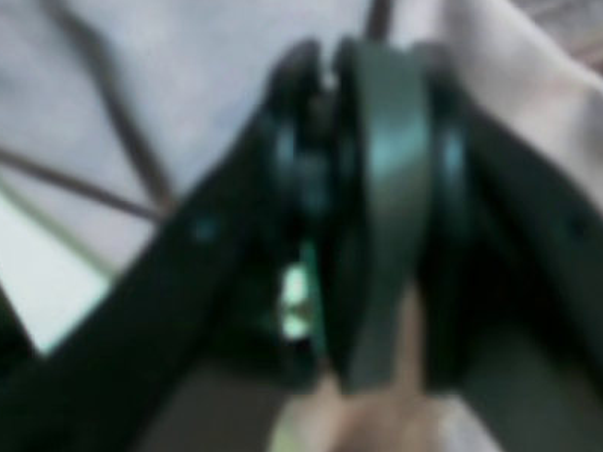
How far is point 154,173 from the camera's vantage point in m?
0.127

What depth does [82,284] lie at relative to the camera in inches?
5.44

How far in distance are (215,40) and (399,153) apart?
0.044 m

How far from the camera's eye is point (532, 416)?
7.9 centimetres

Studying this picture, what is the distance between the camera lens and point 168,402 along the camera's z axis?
6.6 cm

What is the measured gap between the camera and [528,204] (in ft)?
0.269

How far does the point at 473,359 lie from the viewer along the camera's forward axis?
0.309 feet

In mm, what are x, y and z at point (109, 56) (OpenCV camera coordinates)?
(-28, -25, 123)

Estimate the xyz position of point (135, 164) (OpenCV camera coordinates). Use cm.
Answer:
(-2.5, -1.0, 12.9)

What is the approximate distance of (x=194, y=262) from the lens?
0.264 feet

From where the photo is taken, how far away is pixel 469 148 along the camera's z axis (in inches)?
3.55

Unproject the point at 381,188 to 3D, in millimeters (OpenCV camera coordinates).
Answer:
(9, -4, 89)

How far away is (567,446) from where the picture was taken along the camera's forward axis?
0.072 metres
